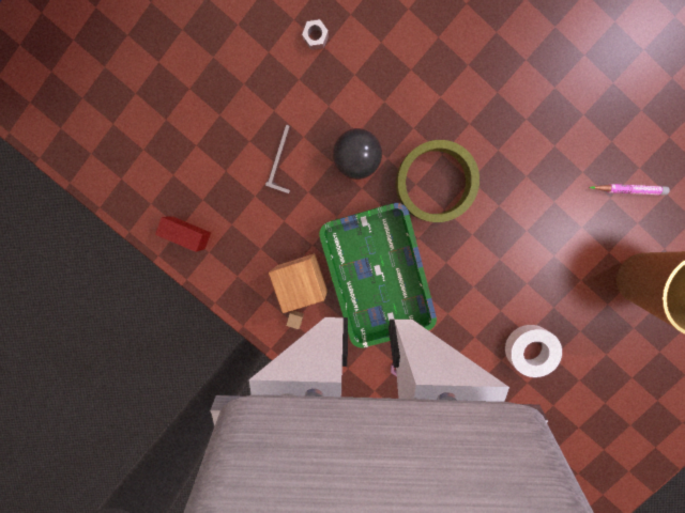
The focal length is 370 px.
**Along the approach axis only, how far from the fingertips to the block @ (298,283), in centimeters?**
~24 centimeters.

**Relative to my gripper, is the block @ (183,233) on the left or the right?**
Left.

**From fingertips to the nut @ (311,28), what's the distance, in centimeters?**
~41 centimeters.

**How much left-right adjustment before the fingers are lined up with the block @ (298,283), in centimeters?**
7 centimeters left.

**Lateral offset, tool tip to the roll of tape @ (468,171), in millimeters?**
132 millimeters right.

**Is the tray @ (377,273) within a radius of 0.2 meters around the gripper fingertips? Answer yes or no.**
No.

